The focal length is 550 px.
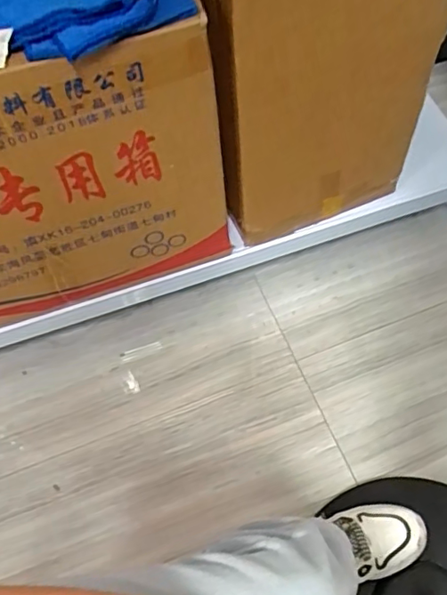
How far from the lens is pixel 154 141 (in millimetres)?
739

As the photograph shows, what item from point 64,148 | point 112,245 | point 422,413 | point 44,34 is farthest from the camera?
point 422,413

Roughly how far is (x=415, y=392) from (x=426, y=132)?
50.8cm

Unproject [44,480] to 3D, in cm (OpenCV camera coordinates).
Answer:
(-31.7, 33.0, 98.1)

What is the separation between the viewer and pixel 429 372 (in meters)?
1.03

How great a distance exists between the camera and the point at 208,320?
1.11 metres

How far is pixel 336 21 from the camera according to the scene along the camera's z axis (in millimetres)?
696

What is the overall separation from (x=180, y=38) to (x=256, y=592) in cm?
56.1

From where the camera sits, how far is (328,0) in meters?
0.66

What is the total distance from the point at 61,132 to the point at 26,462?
2.014ft

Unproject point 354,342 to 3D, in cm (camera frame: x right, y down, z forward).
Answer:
(26.1, 9.3, 107.4)

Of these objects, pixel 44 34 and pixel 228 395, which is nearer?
pixel 44 34

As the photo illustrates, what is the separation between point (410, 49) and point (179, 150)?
1.123 ft

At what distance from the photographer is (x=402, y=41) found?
2.441ft

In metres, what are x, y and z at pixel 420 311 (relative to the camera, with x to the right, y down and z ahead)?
(0.401, 0.032, 1.097)

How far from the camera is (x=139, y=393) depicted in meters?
1.06

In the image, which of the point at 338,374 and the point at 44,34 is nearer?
the point at 44,34

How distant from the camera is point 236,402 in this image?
3.375 ft

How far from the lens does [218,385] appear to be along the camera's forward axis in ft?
3.44

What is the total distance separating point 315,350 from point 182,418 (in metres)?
0.29

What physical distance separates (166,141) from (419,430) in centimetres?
66.5

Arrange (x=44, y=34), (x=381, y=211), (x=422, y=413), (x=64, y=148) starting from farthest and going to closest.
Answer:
(x=381, y=211) → (x=422, y=413) → (x=64, y=148) → (x=44, y=34)
